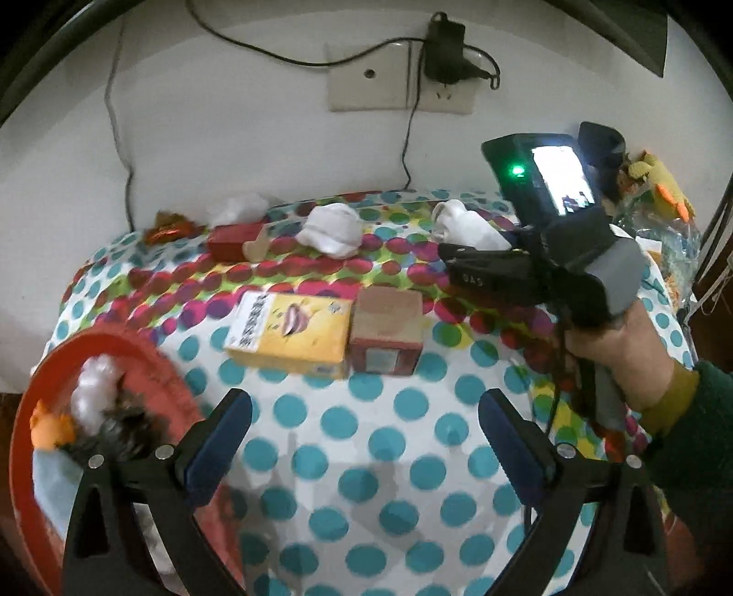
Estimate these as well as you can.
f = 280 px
### If someone viewed this photo upside down, would the white sock roll at pixel (x=330, y=229) look lower than the wall sockets at pixel (x=399, y=78) to them?
No

### If you stood in front of the camera facing into its lens, which hand would be on the side of the small red box at pixel (x=229, y=241): left or right?
Right

